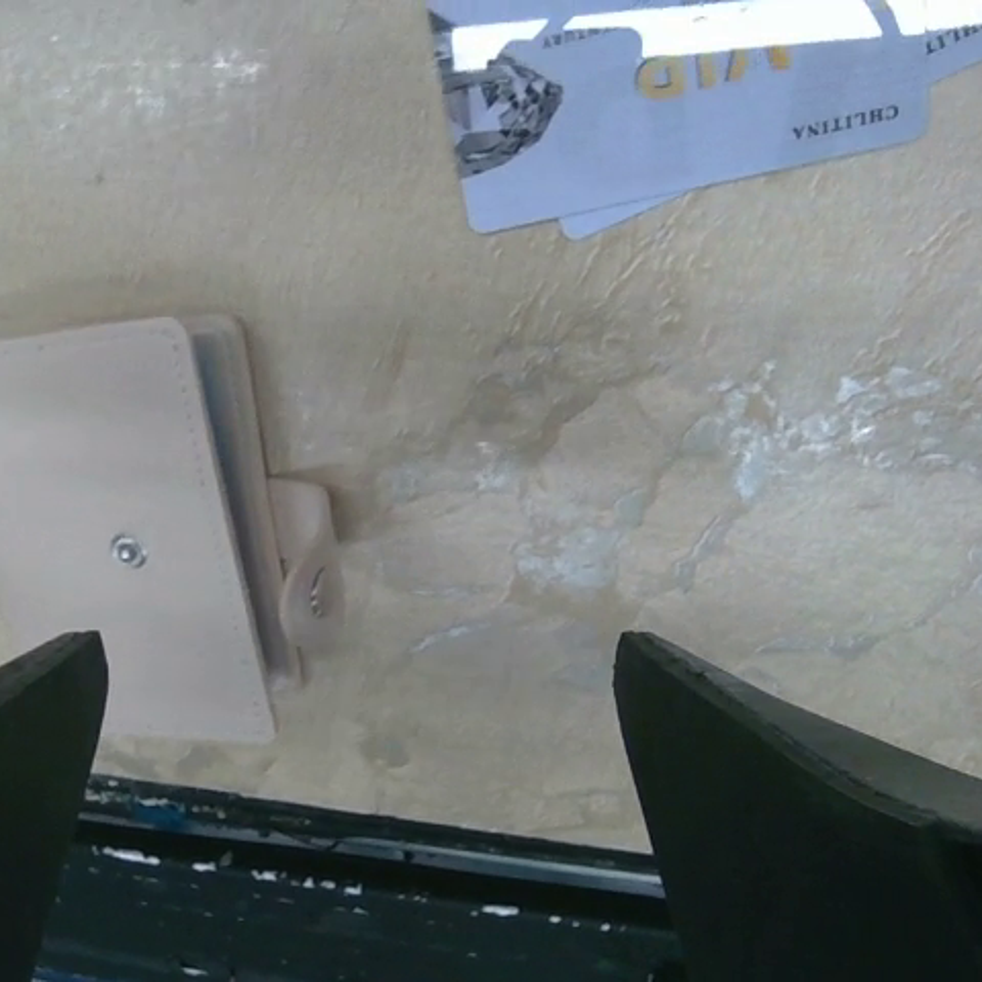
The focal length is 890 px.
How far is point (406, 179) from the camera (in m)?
0.184
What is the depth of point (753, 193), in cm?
17.3
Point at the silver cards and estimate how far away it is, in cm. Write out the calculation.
Pixel: (692, 93)
Edges: (449, 119), (927, 119)
Size in pixels = 927 - 449 = 478 px
Actual size ≈ 8.8 cm
Distance from the camera = focal length * actual size / size in pixels = 890 * 8.8 / 478 = 16.4 cm
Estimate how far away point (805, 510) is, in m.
0.197
